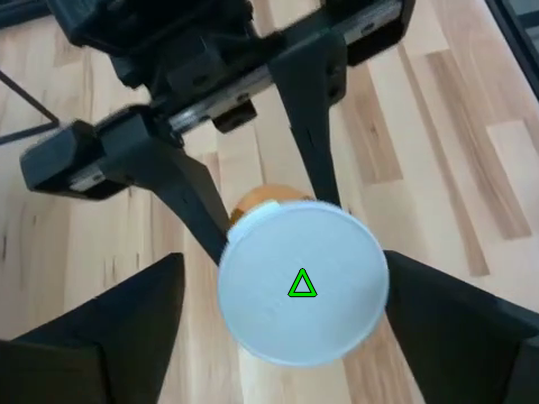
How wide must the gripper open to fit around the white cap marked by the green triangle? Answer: Maybe 4.4cm.
